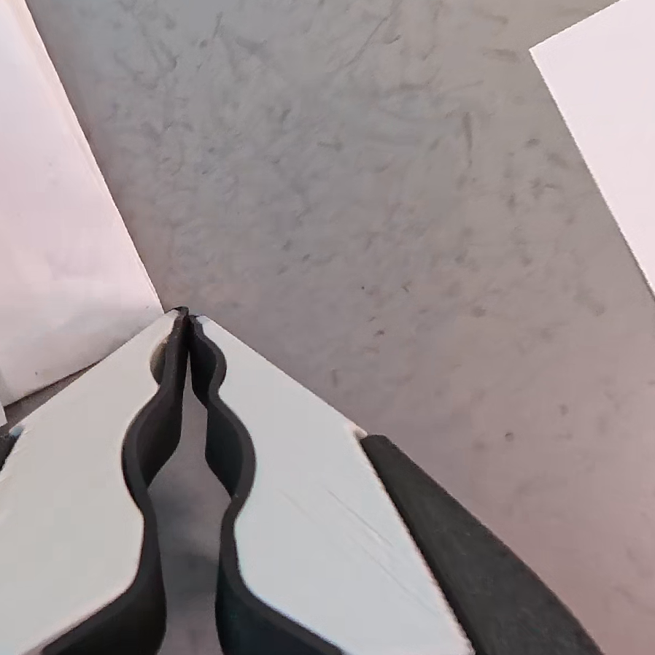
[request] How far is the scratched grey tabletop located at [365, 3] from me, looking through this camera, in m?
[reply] 0.160 m
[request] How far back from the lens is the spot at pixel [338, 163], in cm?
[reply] 15.7 cm
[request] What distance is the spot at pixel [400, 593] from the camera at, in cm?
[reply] 7.2 cm
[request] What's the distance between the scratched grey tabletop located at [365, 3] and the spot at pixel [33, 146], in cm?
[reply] 9.1 cm
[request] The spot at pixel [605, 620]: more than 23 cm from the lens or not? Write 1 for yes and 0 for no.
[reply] 0
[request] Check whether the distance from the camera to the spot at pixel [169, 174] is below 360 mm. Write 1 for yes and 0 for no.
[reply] 1
